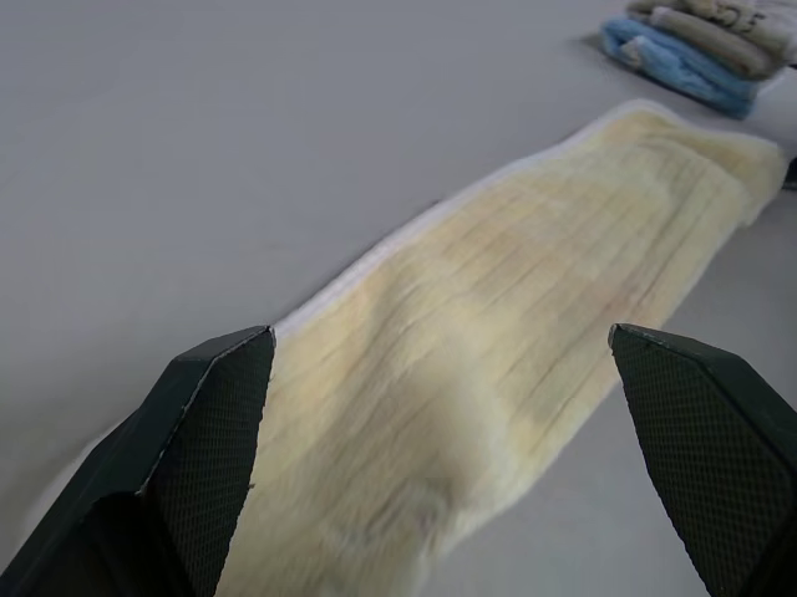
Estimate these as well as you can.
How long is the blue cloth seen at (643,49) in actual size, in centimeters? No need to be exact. ~17cm
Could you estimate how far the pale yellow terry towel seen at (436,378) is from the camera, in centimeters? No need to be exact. ~18cm
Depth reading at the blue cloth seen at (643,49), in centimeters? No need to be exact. ~48cm
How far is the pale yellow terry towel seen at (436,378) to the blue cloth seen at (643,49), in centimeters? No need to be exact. ~46cm
